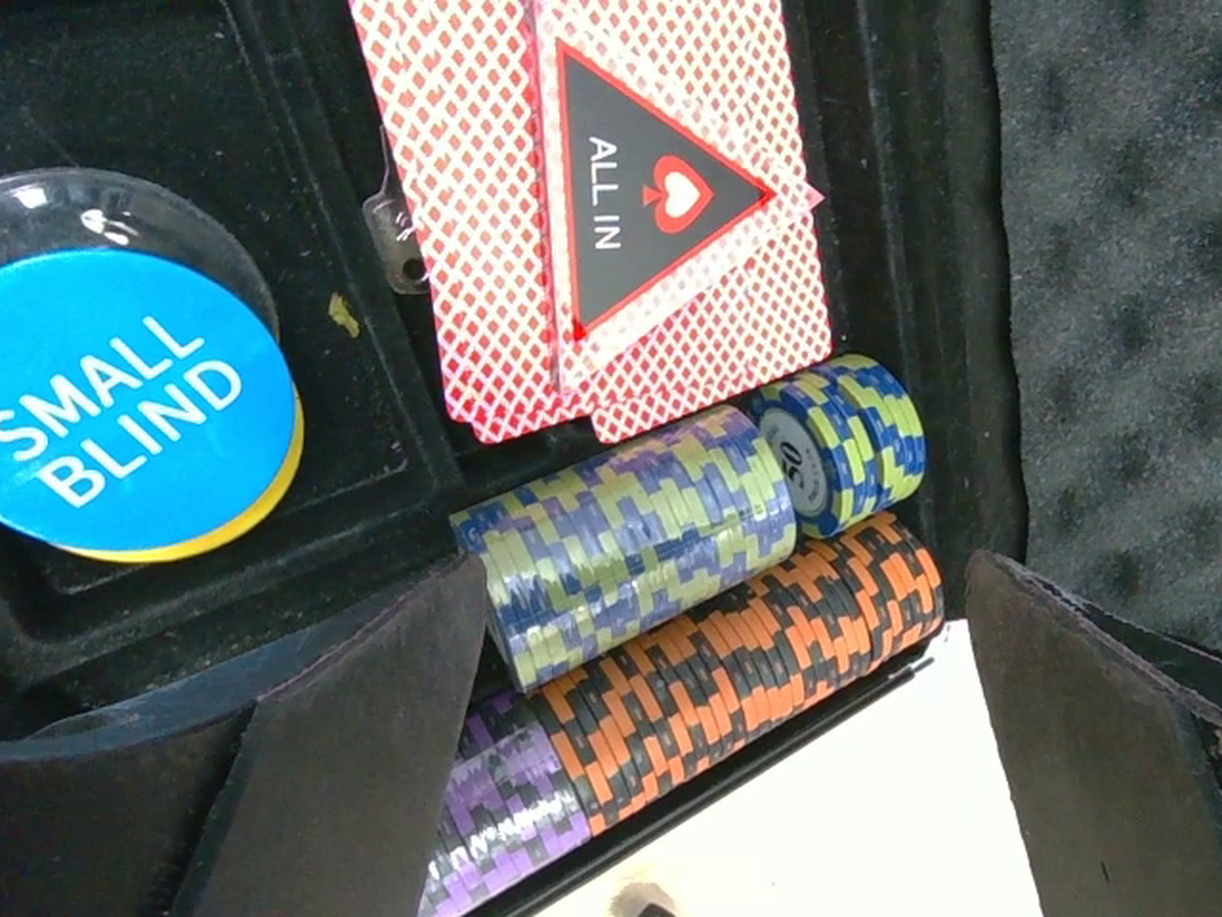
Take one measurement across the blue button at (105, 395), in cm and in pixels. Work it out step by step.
Actual size ≈ 5.0 cm
Edge pixels: (105, 249), (105, 553)
Size in pixels = 553 − 249 = 304 px
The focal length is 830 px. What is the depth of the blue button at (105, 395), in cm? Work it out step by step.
Depth = focal length × actual size ÷ size in pixels = 830 × 5.0 ÷ 304 = 13.7 cm
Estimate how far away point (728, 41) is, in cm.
16.3
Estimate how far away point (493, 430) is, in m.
0.162
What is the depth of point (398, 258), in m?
0.161
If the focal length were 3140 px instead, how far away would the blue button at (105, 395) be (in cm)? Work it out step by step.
Depth = focal length × actual size ÷ size in pixels = 3140 × 5.0 ÷ 304 = 51.6 cm
